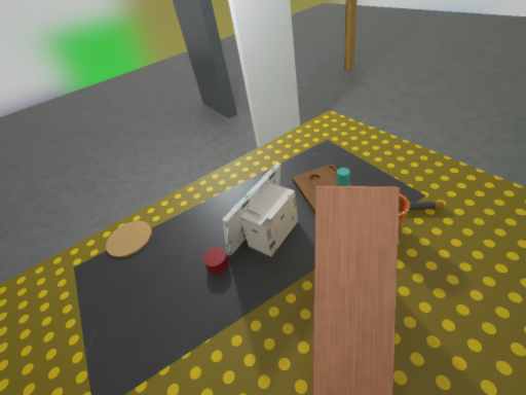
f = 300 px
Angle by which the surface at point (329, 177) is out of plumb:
89°
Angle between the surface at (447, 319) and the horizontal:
0°
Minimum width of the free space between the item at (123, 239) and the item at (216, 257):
13.9 cm
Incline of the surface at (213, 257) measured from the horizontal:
0°
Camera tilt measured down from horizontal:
41°
